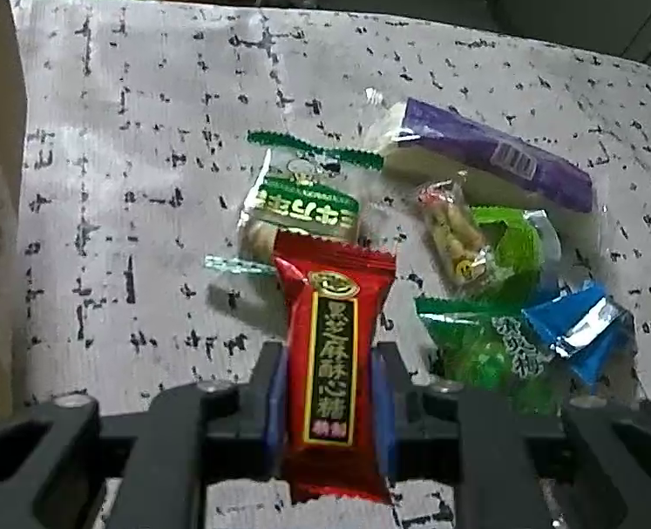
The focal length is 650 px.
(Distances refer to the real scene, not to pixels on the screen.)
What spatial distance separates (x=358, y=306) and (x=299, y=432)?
38mm

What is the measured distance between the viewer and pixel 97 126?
27.4 cm

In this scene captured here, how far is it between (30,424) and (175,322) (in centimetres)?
14.8

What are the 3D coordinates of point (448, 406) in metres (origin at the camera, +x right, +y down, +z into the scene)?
(0.020, 0.024, 0.106)

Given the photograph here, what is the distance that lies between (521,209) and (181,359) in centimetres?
16.8

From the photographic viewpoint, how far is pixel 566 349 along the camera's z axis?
0.823 ft

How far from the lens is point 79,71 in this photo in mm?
287

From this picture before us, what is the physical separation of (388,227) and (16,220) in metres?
0.160

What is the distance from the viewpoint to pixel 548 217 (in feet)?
0.974

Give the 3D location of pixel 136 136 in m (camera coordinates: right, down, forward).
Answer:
(-0.085, -0.056, 0.277)

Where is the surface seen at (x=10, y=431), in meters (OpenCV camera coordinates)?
(-0.045, 0.025, 0.083)

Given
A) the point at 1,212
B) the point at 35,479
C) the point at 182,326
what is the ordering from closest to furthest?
1. the point at 35,479
2. the point at 1,212
3. the point at 182,326

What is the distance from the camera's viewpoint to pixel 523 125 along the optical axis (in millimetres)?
366

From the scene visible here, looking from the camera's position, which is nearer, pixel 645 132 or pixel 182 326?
pixel 182 326

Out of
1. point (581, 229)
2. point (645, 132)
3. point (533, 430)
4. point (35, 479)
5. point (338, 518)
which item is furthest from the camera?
point (645, 132)

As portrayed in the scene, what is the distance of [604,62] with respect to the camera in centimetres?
44.1

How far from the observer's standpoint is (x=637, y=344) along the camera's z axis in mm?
291

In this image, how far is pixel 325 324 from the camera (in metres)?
0.149

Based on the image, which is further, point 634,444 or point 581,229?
point 581,229

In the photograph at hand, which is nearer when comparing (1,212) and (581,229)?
(1,212)

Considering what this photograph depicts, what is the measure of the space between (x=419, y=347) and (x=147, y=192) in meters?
0.128

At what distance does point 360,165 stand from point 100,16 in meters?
0.158

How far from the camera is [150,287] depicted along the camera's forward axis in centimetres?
23.7
